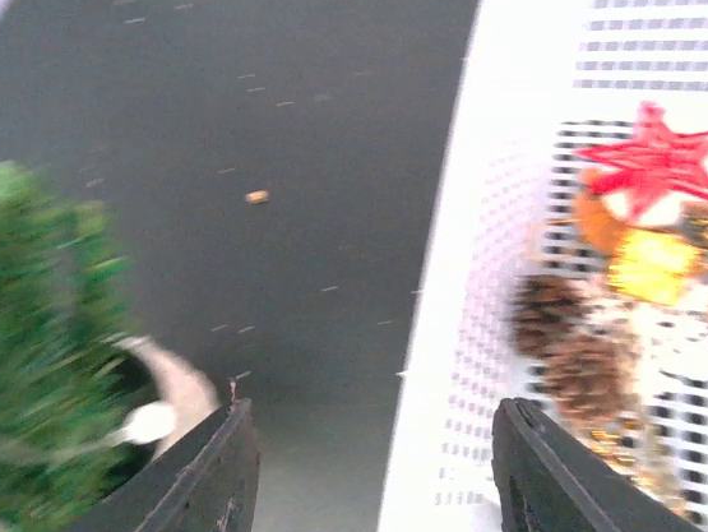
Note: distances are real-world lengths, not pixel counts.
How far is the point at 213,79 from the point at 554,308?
35.7 centimetres

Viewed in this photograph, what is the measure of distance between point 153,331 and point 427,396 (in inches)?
9.86

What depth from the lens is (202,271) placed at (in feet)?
1.266

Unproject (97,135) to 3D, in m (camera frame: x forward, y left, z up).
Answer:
(0.472, 0.244, 0.124)

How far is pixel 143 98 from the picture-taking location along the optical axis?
47.2 centimetres

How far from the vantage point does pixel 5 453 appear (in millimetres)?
166

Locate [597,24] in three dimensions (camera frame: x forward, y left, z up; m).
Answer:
(0.289, -0.145, 0.144)

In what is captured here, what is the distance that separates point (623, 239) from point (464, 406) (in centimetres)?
14.2

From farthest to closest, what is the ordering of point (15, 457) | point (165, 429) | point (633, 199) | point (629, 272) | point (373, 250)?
point (373, 250) → point (633, 199) → point (629, 272) → point (165, 429) → point (15, 457)

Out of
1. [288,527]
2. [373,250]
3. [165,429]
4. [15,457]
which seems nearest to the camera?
[15,457]

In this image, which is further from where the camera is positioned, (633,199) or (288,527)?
(288,527)

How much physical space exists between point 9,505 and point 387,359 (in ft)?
0.675

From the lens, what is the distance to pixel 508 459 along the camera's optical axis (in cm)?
9.0

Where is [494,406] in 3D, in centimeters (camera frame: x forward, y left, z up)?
(27.3, -7.7, -7.7)

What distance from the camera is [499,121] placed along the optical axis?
26.2 cm

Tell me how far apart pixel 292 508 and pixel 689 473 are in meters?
0.221

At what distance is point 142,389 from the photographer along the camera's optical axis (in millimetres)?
276

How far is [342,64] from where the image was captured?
41.5cm

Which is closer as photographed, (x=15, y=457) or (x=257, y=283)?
(x=15, y=457)

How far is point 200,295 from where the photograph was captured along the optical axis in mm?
379

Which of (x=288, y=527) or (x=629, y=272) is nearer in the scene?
(x=629, y=272)

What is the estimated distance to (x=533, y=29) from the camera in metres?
0.284

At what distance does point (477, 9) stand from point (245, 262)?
0.274 m
